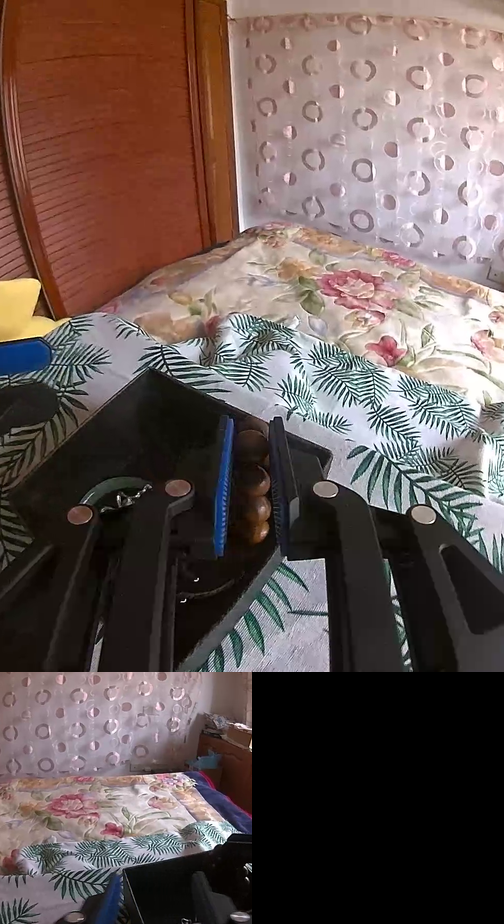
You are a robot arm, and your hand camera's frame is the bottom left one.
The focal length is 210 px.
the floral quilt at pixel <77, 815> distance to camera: 0.93 m
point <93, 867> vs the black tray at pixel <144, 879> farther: point <93, 867>
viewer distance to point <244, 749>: 1.50 m
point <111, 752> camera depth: 2.00 m
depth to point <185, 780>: 1.36 m
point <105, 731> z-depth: 1.90 m
